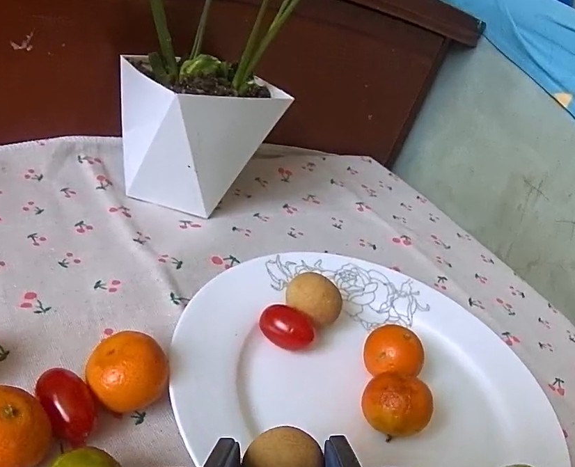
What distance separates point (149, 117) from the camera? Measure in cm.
29
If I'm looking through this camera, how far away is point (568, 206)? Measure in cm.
41
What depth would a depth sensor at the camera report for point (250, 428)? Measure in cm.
19
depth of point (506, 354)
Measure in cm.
28
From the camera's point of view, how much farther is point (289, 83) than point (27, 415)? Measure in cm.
28
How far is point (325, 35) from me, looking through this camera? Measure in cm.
41
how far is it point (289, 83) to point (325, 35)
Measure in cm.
5
